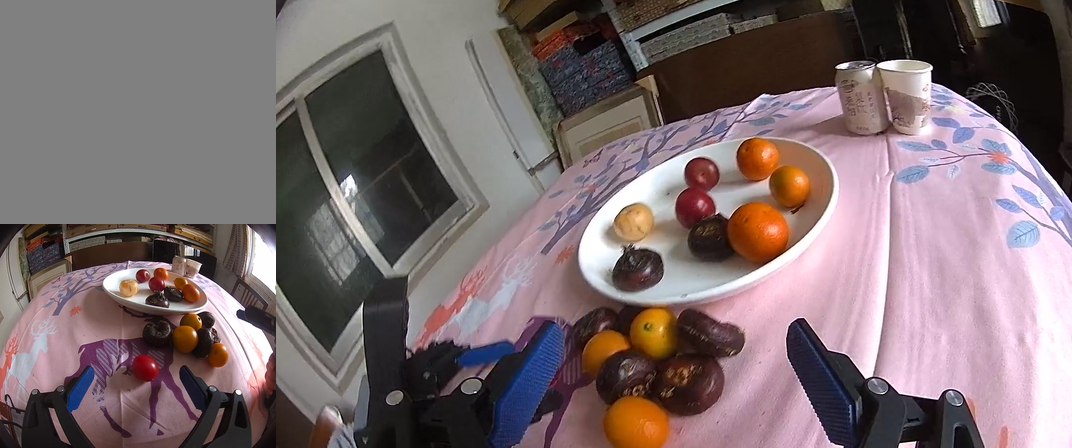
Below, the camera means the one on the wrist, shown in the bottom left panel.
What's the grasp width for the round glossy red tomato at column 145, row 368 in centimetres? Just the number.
3.1

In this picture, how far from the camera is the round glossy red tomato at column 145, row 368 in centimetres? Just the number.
10.5

